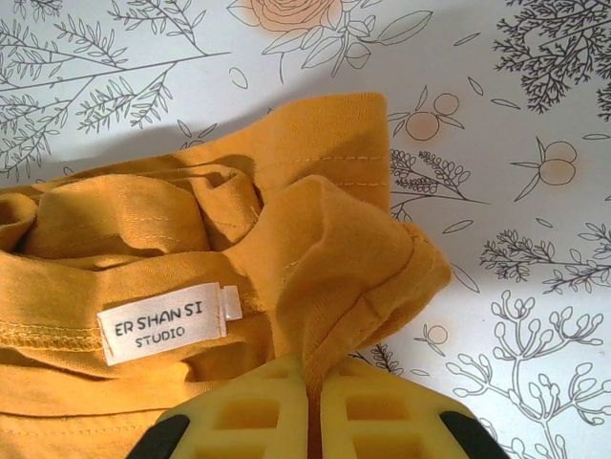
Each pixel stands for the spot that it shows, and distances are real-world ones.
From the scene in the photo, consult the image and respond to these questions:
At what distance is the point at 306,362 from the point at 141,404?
3.26 inches

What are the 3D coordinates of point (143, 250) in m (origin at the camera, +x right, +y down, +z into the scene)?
(-0.054, 0.007, 0.122)

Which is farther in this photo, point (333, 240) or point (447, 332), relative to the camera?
point (447, 332)

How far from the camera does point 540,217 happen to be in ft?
0.42

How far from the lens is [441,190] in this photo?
0.13 meters

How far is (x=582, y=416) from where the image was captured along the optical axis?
0.415 feet

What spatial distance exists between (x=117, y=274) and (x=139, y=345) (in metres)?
0.02

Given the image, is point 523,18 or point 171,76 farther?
point 171,76

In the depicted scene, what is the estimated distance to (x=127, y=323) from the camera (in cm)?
11.0

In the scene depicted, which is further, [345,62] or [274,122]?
[345,62]

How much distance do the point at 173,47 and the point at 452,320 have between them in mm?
155

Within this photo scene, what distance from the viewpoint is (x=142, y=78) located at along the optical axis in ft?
0.52

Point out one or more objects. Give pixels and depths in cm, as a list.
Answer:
- white sewn label [163, 324]: 11.2 cm

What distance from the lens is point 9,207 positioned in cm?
13.5

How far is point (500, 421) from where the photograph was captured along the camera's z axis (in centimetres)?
13.2

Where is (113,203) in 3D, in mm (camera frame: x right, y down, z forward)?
(-64, -9, 122)

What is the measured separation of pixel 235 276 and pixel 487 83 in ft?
0.36

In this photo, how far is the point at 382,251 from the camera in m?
0.08
